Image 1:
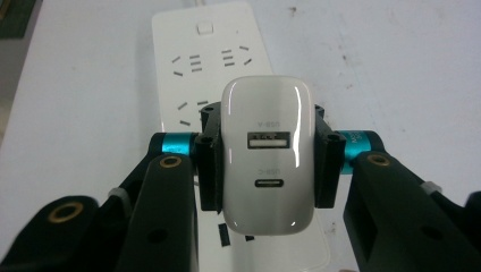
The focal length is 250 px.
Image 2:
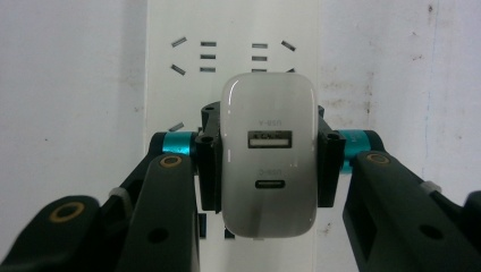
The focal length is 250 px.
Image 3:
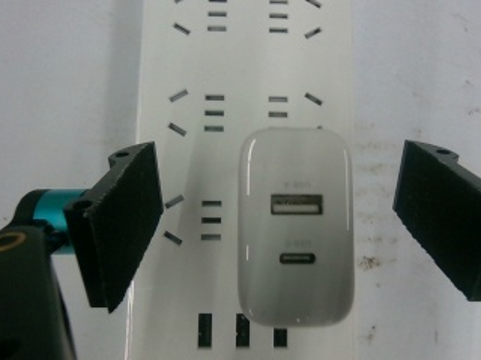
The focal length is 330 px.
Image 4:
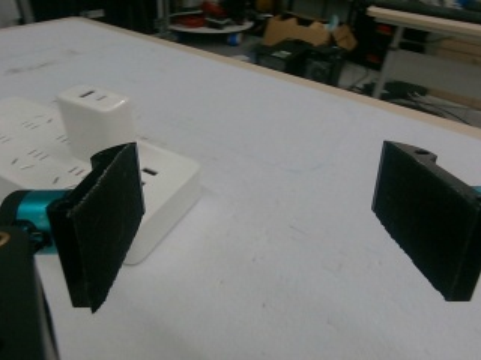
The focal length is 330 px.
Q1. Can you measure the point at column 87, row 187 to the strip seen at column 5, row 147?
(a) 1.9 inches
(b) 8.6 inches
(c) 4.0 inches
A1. (b) 8.6 inches

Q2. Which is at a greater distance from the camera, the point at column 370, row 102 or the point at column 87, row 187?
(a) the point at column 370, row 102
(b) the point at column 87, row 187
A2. (a) the point at column 370, row 102

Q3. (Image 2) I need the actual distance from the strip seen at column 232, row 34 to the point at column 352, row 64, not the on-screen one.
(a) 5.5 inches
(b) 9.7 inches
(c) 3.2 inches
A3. (c) 3.2 inches

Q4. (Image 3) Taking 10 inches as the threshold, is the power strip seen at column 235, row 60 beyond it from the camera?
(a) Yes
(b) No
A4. (b) No

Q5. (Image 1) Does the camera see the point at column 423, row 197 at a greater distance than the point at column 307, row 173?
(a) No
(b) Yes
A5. (a) No

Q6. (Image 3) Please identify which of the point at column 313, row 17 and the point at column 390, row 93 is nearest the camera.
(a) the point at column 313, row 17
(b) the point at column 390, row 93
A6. (a) the point at column 313, row 17

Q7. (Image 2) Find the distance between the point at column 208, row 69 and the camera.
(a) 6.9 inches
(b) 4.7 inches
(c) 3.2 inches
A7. (b) 4.7 inches

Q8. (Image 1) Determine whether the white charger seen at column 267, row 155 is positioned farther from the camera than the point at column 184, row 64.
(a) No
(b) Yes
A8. (a) No

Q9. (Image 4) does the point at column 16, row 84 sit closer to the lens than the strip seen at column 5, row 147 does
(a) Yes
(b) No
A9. (b) No

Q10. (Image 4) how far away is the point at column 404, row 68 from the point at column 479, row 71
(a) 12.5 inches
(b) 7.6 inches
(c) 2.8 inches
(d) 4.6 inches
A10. (a) 12.5 inches

